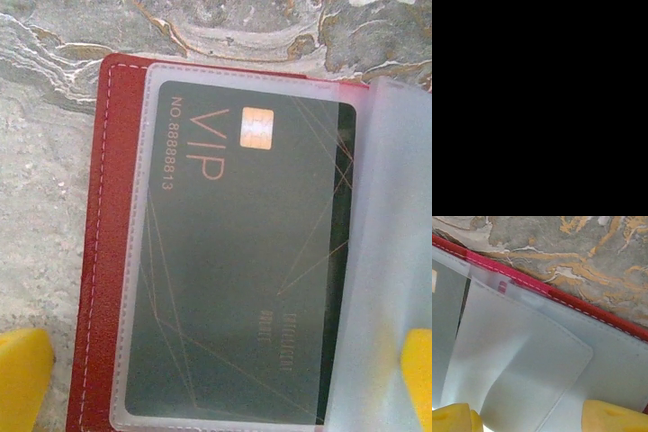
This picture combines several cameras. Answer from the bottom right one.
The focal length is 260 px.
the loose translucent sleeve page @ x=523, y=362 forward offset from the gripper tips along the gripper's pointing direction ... 2.1 centimeters
